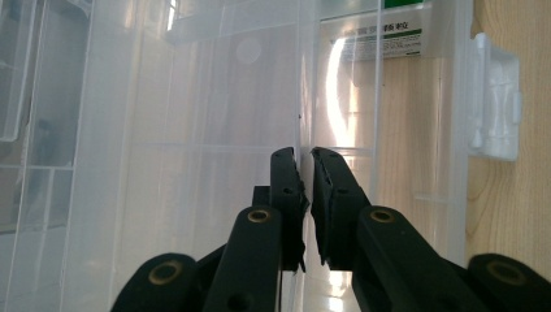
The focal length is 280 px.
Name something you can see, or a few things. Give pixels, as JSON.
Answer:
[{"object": "thin clear wall", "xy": [302, 117]}]

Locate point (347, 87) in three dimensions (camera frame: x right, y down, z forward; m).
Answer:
(0.069, -0.064, 0.268)

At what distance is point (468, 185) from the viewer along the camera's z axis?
0.227m

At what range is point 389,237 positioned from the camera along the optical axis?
0.063m

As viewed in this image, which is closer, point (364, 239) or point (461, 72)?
point (364, 239)

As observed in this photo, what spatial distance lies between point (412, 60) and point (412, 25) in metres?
0.059

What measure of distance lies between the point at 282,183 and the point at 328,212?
1.6cm

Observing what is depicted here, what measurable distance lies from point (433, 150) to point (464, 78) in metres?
0.102

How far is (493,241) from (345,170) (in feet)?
0.667

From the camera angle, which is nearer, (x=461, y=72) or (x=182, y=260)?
(x=182, y=260)

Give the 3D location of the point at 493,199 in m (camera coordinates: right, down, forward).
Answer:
(0.172, 0.035, 0.220)

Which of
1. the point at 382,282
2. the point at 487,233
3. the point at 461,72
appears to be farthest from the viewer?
the point at 487,233

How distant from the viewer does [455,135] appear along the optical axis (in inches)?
6.06

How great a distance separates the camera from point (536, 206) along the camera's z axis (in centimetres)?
20.8

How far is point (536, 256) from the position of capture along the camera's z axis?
0.675 feet

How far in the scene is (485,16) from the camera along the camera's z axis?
0.232 m

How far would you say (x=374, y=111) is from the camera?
0.258 meters

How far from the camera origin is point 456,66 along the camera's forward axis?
157 millimetres
